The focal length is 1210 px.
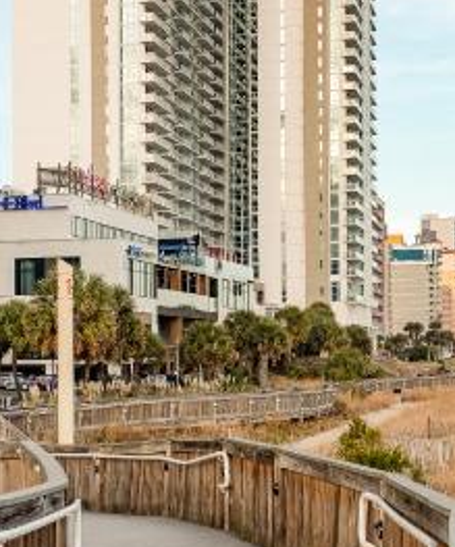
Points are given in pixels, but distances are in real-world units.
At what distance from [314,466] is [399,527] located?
341 centimetres

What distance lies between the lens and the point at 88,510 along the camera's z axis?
19545mm

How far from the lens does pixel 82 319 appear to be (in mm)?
68207

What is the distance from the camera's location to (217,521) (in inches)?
662

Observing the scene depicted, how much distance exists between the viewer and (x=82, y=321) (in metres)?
68.2

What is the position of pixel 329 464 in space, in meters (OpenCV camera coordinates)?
(0.99, 1.86, 11.69)

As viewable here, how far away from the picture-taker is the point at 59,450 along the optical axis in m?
20.6

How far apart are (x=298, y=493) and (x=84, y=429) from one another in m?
23.3

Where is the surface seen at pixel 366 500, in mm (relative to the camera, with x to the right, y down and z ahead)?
(1146, 1866, 9864)

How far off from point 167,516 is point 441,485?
4.37m

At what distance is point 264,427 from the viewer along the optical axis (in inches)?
1689

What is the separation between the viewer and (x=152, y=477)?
18.8 meters

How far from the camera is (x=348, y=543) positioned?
11.2 metres

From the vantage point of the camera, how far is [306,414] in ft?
164

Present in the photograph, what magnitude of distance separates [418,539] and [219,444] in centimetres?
1081

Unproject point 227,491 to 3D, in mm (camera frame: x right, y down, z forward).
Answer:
(0, 2978, 16339)
